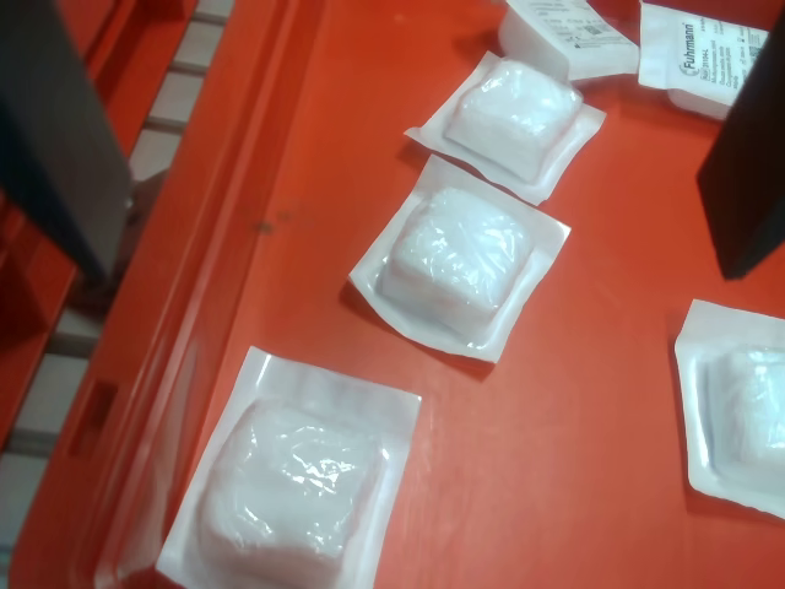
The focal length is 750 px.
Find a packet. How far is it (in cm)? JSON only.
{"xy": [450, 270], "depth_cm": 29.3}
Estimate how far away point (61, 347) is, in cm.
28.3
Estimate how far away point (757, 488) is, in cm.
28.8
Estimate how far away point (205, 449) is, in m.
0.265
